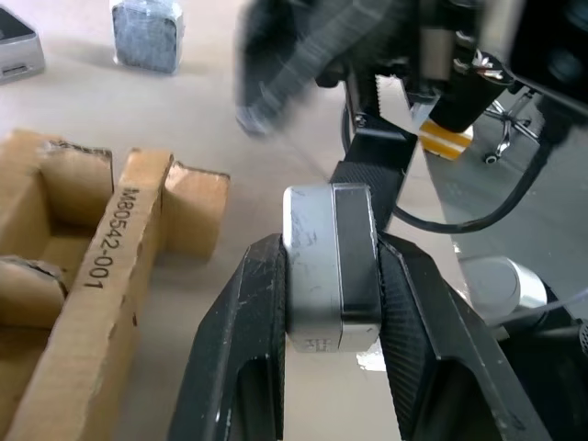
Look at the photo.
- Is the surface at (19,96) nearer the camera than the surface at (401,420) is? Return a boolean.
- false
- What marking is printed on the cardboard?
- It has the code M80542-001 printed in black.
- How far is the point @ (329,267) away from the surface at (163,214)? Reply in plain English.
- Going straight from the point @ (329,267) to the surface at (163,214) covers 91 mm.
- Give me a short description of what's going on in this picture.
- A black gripper is holding a small silver and black block above a pale tabletop. An open cardboard piece sits on the left, and other dark, blurry equipment with a cable is at the upper right. Beyond the table edge there is a grey floor with a wheeled chair base on it.
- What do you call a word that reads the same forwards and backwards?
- It is called a palindrome.
